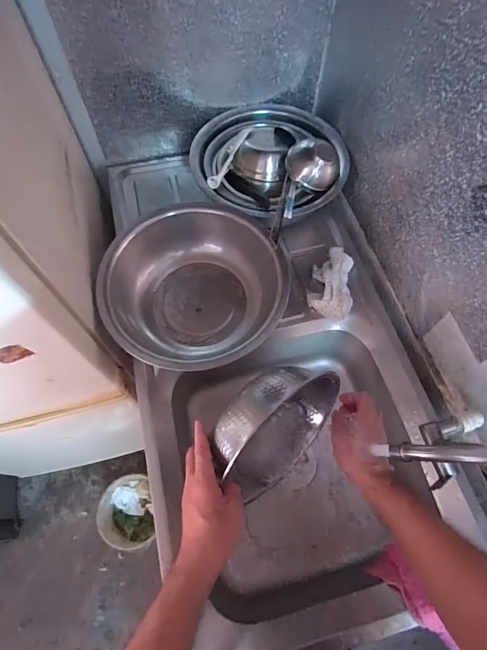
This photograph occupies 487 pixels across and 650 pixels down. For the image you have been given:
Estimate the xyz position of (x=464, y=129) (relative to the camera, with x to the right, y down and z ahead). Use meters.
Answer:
(0.297, -0.264, 0.491)

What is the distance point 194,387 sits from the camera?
31.75 inches

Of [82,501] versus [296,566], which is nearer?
[296,566]

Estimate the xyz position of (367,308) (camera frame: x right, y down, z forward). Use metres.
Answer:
(0.248, -0.034, 0.741)

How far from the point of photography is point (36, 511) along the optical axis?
53.03 inches

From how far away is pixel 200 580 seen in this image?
15.26 inches

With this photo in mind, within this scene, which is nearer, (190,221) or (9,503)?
(190,221)

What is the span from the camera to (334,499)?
78.2 cm

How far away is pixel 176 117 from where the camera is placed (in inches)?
33.65

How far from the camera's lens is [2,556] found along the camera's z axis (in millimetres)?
1275

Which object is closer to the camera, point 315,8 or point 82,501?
point 315,8

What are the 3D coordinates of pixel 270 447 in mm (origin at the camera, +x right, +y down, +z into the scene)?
(45, 201, 615)

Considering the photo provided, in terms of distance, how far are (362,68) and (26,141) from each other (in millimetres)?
602

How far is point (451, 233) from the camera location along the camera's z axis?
56.3 centimetres

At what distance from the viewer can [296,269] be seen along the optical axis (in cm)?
78.9

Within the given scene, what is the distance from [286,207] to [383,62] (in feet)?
0.94

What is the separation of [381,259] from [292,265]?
0.19 meters

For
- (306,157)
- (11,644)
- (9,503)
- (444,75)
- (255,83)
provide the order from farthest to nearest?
(9,503) > (11,644) > (255,83) > (306,157) > (444,75)

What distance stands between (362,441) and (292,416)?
16.0cm

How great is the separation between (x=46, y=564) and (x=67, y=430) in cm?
43.9

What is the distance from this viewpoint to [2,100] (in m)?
0.47

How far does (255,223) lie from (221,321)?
0.666 ft

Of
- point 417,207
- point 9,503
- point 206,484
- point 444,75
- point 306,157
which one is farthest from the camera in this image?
point 9,503
